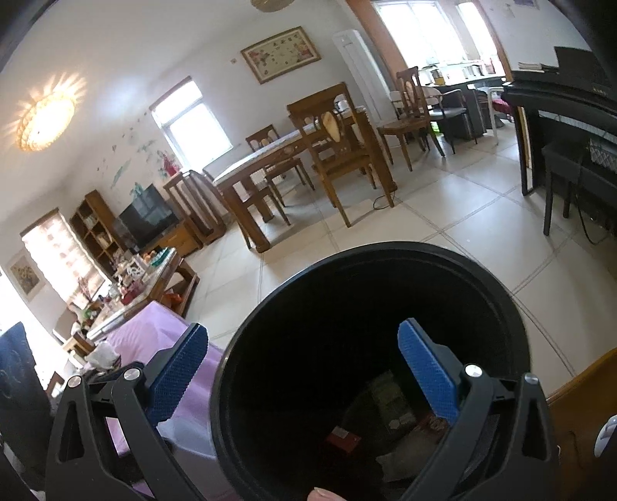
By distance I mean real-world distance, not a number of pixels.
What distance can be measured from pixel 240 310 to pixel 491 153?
101.83 inches

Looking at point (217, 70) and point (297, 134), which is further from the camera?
point (217, 70)

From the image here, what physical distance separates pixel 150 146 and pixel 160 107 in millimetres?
621

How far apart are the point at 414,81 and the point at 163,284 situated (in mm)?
3019

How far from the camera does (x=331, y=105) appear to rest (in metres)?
1.282

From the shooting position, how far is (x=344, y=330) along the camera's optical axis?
0.297m

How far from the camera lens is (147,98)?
2.379m

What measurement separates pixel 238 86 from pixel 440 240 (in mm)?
3118

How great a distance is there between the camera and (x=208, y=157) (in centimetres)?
307.2

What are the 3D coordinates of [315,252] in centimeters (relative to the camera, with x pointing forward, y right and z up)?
(171.5, 8.2, 4.5)

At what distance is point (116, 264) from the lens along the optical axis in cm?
332.9

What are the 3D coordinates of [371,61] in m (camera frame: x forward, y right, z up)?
(2.137, 0.852, 2.484)

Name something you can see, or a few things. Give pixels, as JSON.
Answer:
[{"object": "small red packet", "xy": [341, 435]}, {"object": "milk carton", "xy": [389, 396]}, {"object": "white fluff", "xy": [408, 454]}]

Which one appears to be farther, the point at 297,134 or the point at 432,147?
the point at 432,147

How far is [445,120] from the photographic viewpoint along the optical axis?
1.740m

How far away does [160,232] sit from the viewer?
3.229m

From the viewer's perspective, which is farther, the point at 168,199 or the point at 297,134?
the point at 168,199

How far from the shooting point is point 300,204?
8.754ft
